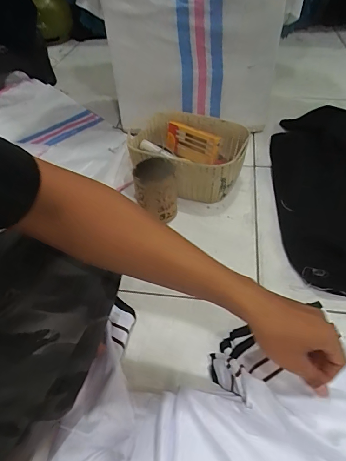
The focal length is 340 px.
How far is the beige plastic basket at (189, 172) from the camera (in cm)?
78.7
